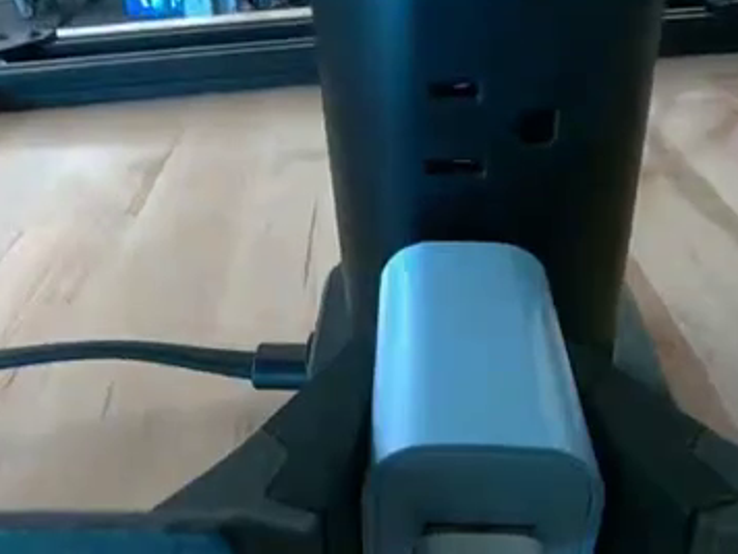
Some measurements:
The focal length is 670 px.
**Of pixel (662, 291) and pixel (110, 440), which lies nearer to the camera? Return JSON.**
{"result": "pixel (110, 440)"}

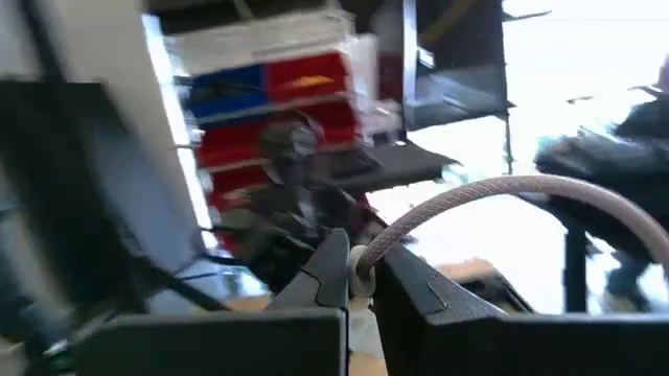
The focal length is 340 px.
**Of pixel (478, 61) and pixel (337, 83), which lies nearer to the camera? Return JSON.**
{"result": "pixel (337, 83)"}

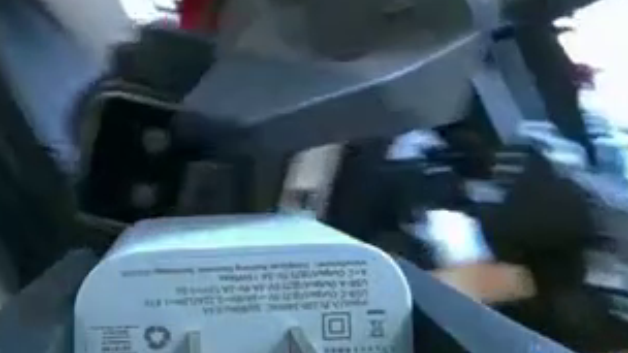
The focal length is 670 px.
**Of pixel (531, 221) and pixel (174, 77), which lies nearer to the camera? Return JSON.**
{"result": "pixel (174, 77)"}

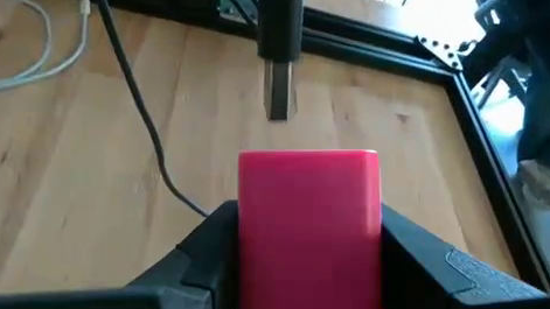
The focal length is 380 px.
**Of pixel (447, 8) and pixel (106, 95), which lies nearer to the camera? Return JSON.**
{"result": "pixel (106, 95)"}

